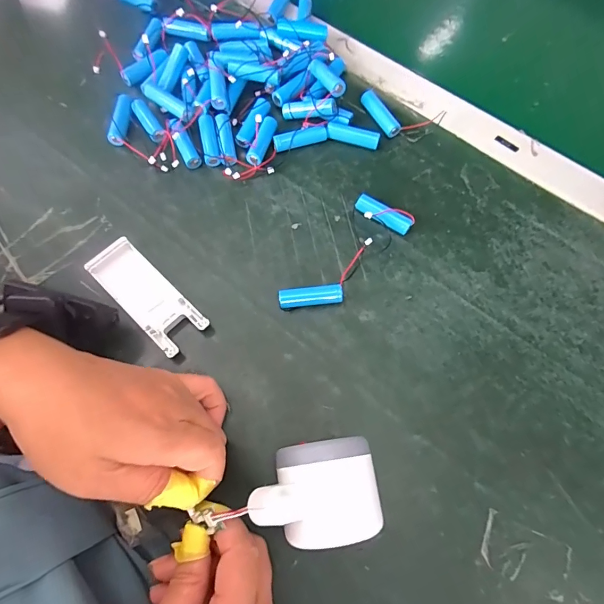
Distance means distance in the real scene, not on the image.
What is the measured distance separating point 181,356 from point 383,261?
179mm

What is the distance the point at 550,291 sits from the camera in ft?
1.086

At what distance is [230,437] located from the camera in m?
0.290

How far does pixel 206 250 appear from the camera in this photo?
0.337 metres

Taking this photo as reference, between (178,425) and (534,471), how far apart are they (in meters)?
0.244

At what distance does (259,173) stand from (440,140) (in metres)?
0.174

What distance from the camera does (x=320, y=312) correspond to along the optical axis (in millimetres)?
322

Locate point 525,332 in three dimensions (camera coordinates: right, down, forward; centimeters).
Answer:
(17.7, 2.4, 31.9)

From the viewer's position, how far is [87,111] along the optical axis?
1.252 feet

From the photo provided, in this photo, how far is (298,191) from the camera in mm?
360

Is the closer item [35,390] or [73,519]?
[35,390]

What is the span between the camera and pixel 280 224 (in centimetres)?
34.9

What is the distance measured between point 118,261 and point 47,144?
5.74 inches

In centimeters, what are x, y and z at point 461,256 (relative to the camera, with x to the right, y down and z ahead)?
(13.5, -3.9, 34.2)

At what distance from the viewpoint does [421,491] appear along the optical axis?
27.9cm

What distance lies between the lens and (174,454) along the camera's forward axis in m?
0.216

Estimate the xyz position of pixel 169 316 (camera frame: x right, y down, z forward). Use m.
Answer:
(-0.103, 0.011, 0.312)

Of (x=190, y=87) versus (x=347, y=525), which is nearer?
(x=347, y=525)

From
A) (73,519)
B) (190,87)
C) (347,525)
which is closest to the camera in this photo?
(347,525)

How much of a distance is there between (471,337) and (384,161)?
0.585 feet

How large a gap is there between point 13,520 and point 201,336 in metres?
0.154

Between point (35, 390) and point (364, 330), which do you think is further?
point (364, 330)

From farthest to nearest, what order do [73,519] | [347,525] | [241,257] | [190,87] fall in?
[190,87] → [241,257] → [73,519] → [347,525]
